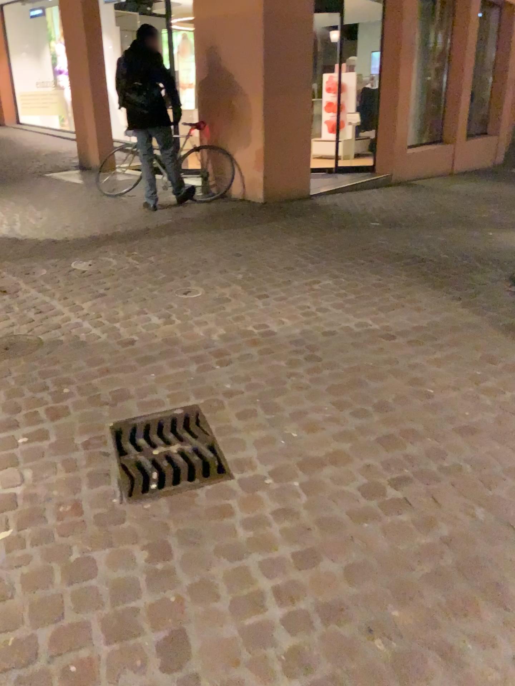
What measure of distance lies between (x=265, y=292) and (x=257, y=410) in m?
1.40

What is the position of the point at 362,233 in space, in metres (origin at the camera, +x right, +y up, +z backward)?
(0.92, 0.90, -4.98)

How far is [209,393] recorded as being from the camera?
2557 millimetres

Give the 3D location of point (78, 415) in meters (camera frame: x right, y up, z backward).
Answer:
(-0.75, -0.34, -2.39)

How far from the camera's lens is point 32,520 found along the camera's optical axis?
182 centimetres

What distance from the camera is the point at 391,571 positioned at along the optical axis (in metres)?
1.63

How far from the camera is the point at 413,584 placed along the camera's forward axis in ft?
5.20

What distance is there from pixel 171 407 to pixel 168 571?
913 millimetres

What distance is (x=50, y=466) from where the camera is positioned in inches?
81.8

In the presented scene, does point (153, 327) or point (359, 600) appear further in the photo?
point (153, 327)

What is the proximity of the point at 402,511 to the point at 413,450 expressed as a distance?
354mm

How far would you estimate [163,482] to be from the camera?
79.2 inches

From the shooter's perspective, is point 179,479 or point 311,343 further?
point 311,343

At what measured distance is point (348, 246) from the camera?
182 inches

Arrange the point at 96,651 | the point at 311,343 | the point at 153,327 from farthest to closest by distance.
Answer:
the point at 153,327 → the point at 311,343 → the point at 96,651

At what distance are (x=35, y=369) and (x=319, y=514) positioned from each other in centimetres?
160

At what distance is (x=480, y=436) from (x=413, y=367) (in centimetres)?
59

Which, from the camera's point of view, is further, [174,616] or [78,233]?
[78,233]

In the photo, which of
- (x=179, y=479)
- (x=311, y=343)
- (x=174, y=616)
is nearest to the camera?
(x=174, y=616)

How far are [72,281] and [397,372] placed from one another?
7.58 ft

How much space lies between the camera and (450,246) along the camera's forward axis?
15.1ft

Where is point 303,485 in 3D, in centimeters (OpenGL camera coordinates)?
(16, -52, -197)

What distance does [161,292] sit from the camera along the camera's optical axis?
370cm
